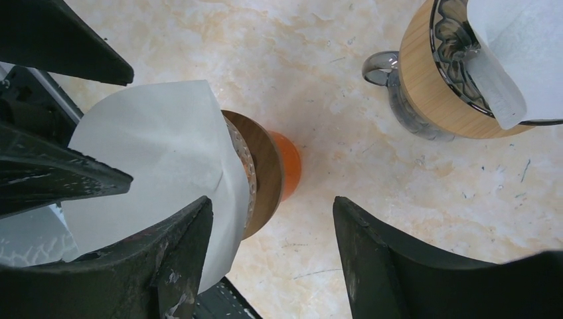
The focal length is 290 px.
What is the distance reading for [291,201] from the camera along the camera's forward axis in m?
0.345

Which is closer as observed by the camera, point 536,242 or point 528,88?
point 528,88

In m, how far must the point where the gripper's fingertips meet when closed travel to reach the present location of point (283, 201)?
0.200

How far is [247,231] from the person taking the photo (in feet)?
0.672

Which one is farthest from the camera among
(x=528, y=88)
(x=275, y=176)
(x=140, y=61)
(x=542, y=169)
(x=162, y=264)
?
(x=140, y=61)

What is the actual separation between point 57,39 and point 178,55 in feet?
0.793

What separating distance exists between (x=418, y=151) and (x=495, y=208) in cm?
9.7

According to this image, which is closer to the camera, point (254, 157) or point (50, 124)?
point (254, 157)

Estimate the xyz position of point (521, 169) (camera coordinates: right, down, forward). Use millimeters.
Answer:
(247, 8, 292)

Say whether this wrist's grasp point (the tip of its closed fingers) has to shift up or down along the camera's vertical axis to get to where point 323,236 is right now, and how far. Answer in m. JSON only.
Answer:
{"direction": "down", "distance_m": 0.068}

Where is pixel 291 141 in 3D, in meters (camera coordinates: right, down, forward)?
(0.011, -0.024, 0.342)

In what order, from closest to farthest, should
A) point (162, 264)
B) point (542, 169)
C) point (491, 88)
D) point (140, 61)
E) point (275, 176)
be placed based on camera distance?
point (162, 264) → point (491, 88) → point (275, 176) → point (542, 169) → point (140, 61)

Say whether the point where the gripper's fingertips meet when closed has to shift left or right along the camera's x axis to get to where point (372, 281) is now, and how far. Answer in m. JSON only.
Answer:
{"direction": "right", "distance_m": 0.033}

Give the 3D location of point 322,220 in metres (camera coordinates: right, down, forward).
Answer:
(0.048, 0.069, 0.337)

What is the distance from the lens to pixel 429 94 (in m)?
0.210

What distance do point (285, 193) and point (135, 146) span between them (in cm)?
19.3

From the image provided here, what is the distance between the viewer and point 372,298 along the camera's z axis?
0.297ft

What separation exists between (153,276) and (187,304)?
0.036 m

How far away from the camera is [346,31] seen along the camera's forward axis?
32.6cm

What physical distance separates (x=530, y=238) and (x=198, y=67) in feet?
1.378

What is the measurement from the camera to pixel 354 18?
32.3 centimetres

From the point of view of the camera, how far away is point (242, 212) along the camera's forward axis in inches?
5.29

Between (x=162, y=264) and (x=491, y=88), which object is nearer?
(x=162, y=264)

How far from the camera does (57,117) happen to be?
0.406 m

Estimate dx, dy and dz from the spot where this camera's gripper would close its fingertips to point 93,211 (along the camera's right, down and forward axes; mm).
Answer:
(-95, 5, 0)

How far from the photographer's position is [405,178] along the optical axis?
0.316m

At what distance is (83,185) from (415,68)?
0.722 ft
